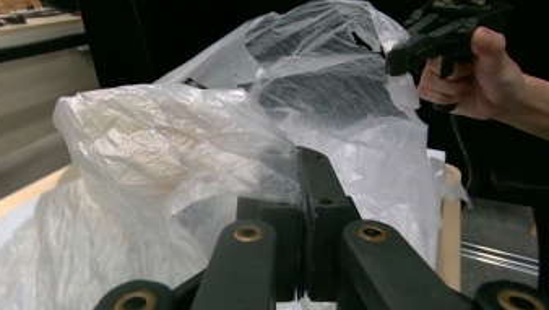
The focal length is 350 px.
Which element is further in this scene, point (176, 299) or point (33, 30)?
point (33, 30)

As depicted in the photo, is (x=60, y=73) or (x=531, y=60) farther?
(x=60, y=73)

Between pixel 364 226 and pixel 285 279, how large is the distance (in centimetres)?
2.2

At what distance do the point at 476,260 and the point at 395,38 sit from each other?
4.584 ft

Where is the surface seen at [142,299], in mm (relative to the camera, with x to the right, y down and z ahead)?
(-23, 25, 59)

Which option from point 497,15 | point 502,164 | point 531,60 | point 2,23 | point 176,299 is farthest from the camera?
point 2,23

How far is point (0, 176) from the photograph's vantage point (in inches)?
67.44

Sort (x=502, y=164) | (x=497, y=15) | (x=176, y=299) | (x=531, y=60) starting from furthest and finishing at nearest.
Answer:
(x=531, y=60) → (x=502, y=164) → (x=497, y=15) → (x=176, y=299)

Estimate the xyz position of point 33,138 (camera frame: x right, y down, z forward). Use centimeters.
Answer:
(-113.0, -7.6, 158.6)

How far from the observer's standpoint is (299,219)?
86 millimetres

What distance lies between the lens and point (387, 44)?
0.282m

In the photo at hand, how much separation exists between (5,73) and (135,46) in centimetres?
55.0

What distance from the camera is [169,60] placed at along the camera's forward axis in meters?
1.647

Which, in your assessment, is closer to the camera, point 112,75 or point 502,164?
point 502,164

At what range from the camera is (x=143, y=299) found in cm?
5.9

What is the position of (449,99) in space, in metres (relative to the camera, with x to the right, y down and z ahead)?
(0.173, -0.055, 0.357)

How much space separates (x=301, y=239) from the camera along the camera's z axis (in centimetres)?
8.5

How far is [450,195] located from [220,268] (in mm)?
522

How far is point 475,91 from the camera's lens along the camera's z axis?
1.170ft

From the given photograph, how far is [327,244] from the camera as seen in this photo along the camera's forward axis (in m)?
0.082

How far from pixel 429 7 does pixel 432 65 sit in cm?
5.3

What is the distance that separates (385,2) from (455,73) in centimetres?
98.5

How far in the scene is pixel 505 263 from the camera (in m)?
1.381
